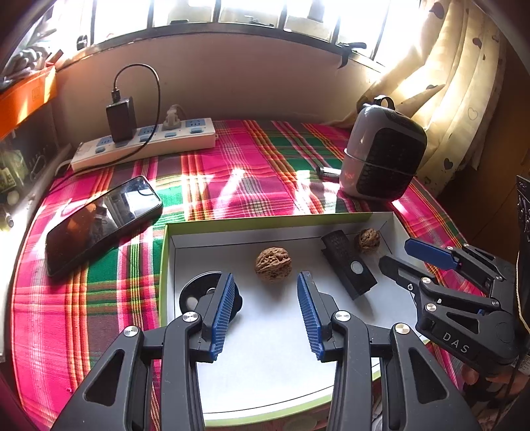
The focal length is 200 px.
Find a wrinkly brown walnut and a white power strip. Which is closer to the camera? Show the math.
Wrinkly brown walnut: pixel (273, 262), depth ≈ 15.5 cm
White power strip: pixel (194, 133), depth ≈ 27.5 cm
Depths: 15.5 < 27.5
Answer: wrinkly brown walnut
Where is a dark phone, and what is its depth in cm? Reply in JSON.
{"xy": [89, 232], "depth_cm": 15.4}
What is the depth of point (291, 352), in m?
0.133
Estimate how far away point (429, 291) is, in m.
0.095
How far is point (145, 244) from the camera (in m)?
0.173
